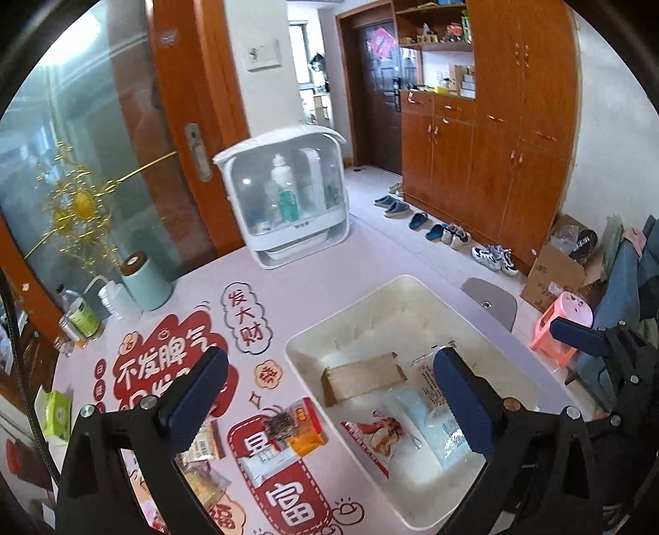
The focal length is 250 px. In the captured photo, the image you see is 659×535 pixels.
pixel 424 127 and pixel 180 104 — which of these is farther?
pixel 424 127

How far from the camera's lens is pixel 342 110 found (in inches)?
102.55

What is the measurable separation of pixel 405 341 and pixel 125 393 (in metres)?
0.589

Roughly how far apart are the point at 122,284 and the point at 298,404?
0.527 m

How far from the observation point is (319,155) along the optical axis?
19.08 inches

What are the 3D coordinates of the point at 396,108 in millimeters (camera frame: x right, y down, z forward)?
(748, -1838, 2215)

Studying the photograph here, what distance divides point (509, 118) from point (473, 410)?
5.491 ft

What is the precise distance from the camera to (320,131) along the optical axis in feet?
1.514

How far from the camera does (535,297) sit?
45.56 inches

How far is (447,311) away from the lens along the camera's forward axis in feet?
1.180

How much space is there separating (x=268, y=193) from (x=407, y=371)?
43.1 cm

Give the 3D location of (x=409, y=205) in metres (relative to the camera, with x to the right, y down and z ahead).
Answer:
(0.725, -0.656, 2.107)

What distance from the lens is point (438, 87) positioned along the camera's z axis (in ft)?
4.218

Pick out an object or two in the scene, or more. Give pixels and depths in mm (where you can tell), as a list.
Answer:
- red-and-white snack pack (379, 436): 245 mm
- pale blue pack (428, 428): 285 mm
- teal canister (144, 282): 499 mm
- brown paper packet (363, 377): 371 mm
- white clear-fronted cabinet (288, 197)
- cream plastic bin (350, 317): 393 mm

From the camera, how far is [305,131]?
457 mm

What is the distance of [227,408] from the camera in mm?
359

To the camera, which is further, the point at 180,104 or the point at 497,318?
the point at 497,318

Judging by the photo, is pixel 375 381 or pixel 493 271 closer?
pixel 375 381
